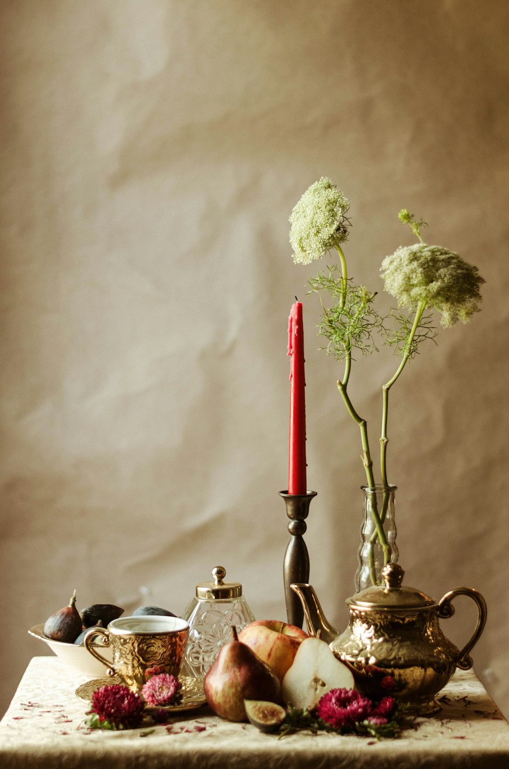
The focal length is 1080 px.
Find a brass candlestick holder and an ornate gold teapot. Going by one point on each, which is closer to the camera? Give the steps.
Brass candlestick holder: pixel (296, 552), depth ≈ 116.5 cm
Ornate gold teapot: pixel (396, 637), depth ≈ 101.6 cm
Depths: 101.6 < 116.5
Closer: ornate gold teapot
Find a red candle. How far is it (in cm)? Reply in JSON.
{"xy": [296, 405], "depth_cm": 118.7}
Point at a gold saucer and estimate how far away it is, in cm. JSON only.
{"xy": [182, 707], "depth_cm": 101.6}
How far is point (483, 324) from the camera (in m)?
1.520
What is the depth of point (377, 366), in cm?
150.5
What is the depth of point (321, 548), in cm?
148.8
